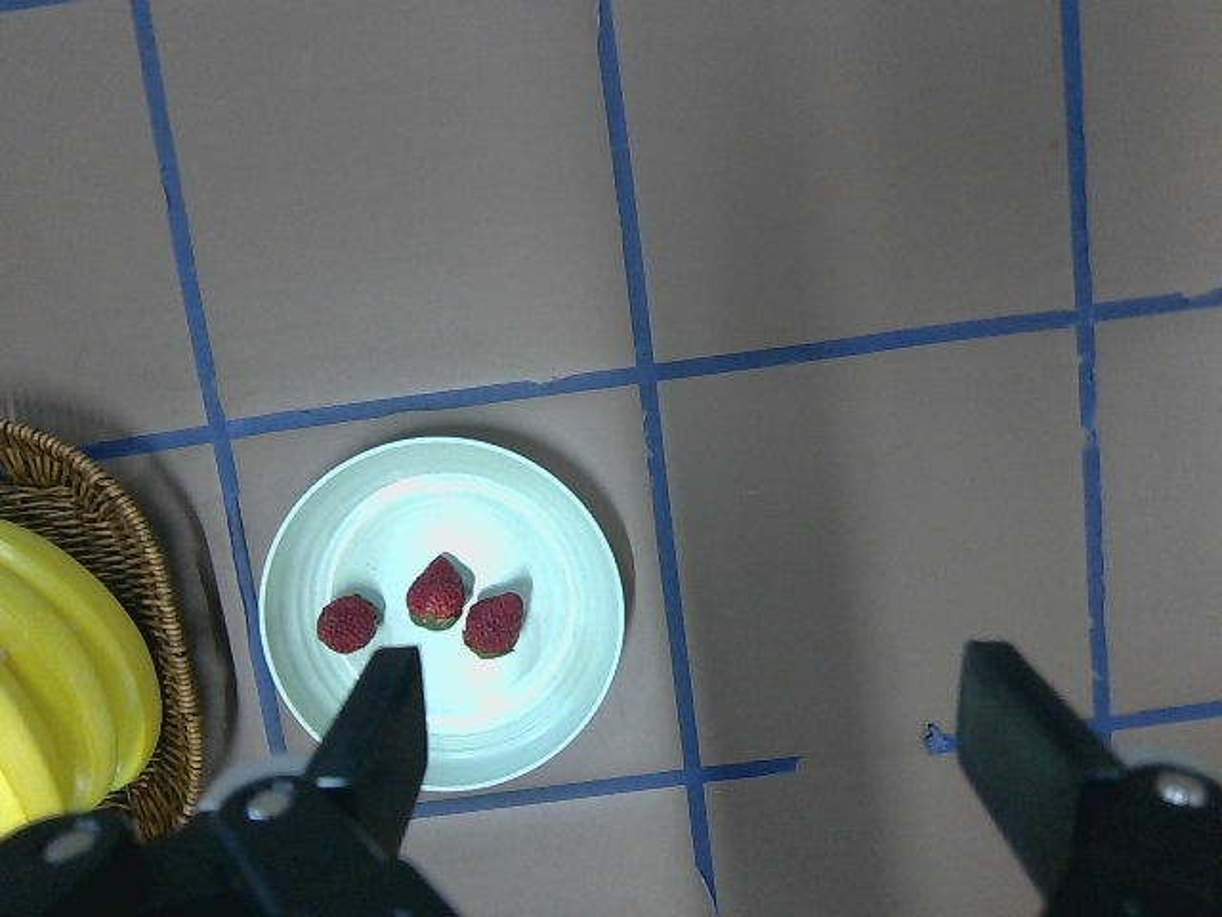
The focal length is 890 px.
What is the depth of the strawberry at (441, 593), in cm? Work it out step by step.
Real size ~ 3.3 cm
Opposite edges: (416, 622), (458, 574)
Size in the image = sqrt((458 - 416)**2 + (622 - 574)**2) = 64 px
Depth = focal length * real size / size in the image = 890 * 3.3 / 64 = 45.9 cm
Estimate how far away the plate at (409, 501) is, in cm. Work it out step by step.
Real size ~ 19.4 cm
Opposite edges: (279, 533), (607, 683)
Size in the image = sqrt((607 - 279)**2 + (683 - 533)**2) = 361 px
Depth = focal length * real size / size in the image = 890 * 19.4 / 361 = 47.8 cm
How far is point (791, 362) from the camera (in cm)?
48.5
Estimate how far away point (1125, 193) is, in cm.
47.3
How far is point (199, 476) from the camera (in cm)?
49.6
